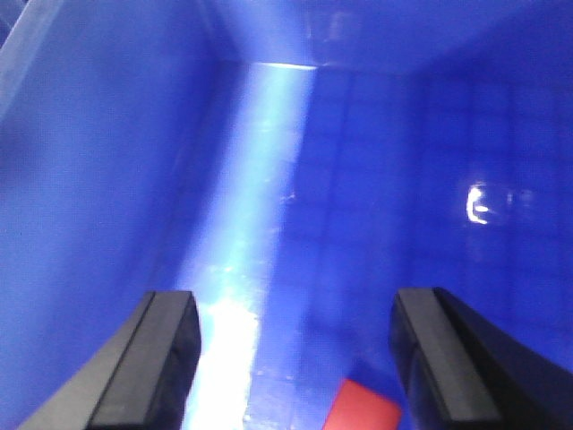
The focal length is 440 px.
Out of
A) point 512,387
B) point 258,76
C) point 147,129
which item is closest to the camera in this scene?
point 512,387

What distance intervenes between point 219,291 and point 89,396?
0.793ft

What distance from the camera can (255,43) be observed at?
38.2cm

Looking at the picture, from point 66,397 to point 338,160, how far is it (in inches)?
11.60

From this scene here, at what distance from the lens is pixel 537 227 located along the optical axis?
0.31 metres

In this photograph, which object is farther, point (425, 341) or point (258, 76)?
point (258, 76)

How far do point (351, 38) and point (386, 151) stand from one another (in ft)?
0.31

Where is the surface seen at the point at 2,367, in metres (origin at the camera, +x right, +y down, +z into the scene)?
(-0.135, 0.080, 0.212)

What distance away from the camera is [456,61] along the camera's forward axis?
1.167ft

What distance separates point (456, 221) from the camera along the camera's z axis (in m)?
0.32

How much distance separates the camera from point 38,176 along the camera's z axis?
0.22m

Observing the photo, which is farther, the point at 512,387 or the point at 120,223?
the point at 120,223

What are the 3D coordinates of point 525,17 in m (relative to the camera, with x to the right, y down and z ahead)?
(0.166, -0.127, 0.310)

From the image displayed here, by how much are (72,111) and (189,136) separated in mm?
135

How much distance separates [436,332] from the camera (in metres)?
0.10

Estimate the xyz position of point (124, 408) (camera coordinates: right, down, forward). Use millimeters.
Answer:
(-28, 35, 76)

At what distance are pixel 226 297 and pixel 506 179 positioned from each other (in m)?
0.22

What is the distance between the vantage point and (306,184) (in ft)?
1.14

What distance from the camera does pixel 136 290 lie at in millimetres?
313

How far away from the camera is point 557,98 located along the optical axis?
1.169ft

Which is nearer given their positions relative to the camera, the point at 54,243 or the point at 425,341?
the point at 425,341

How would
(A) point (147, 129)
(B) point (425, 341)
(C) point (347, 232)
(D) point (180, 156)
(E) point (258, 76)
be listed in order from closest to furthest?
(B) point (425, 341) < (A) point (147, 129) < (C) point (347, 232) < (D) point (180, 156) < (E) point (258, 76)

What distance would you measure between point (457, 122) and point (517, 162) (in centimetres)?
5.4
